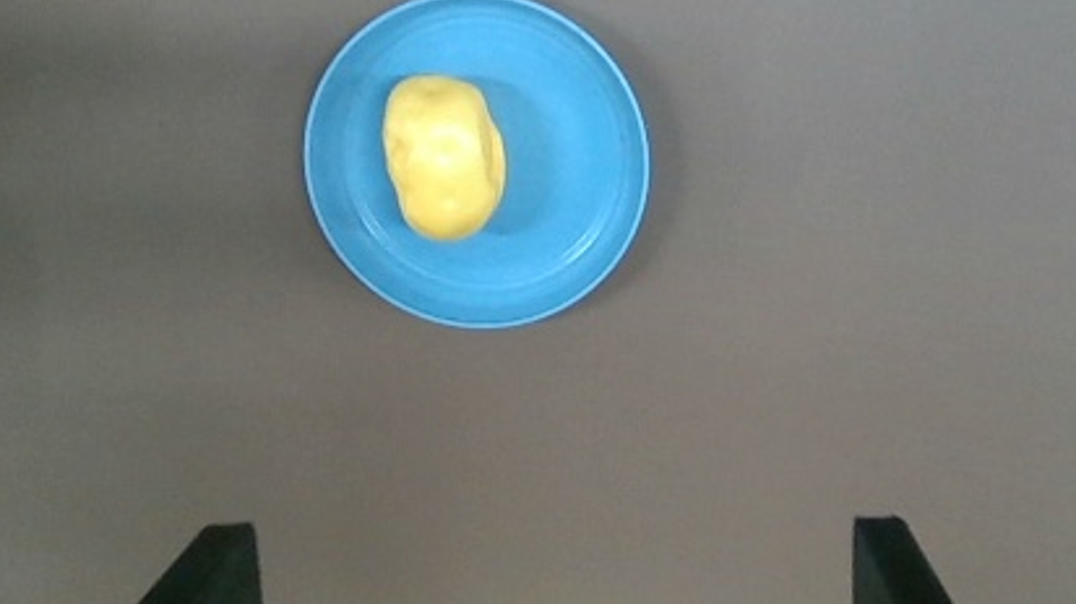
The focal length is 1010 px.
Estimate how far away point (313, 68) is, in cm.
59.3
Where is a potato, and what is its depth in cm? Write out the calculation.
Position in the image: (441, 160)
Edges: (429, 76), (461, 237)
Span in the image = √((461 - 429)² + (237 - 76)²) = 164 px
True span ≈ 9.0 cm
Depth = focal length × true span / span in the image = 1010 × 9.0 / 164 = 55.4 cm
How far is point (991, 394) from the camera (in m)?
0.63
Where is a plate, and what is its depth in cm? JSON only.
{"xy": [579, 170], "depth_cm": 59.2}
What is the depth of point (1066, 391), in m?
0.62
